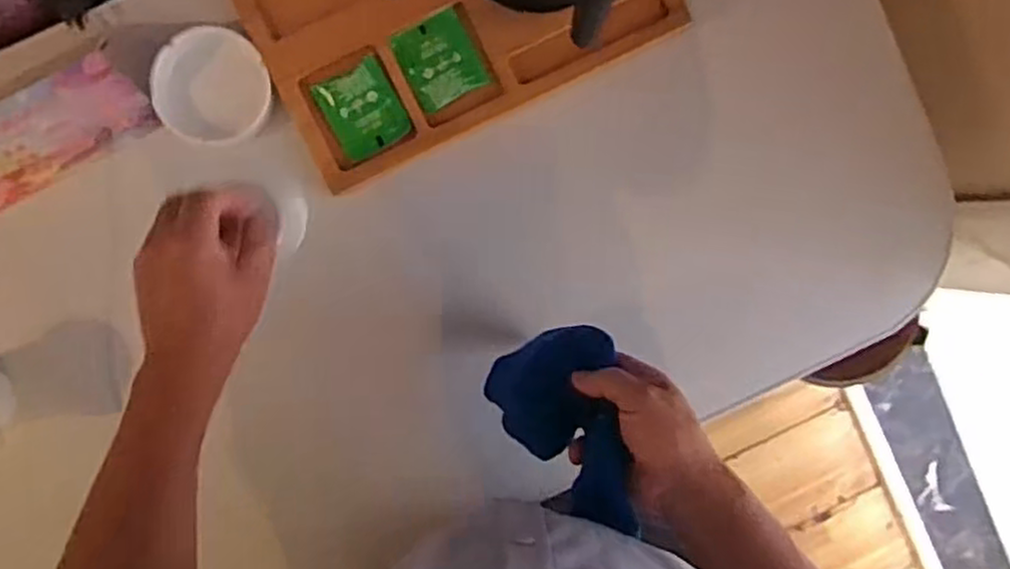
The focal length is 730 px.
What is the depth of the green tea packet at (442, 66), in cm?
64.5
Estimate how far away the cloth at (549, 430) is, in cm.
59.8
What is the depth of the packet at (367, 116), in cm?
64.6
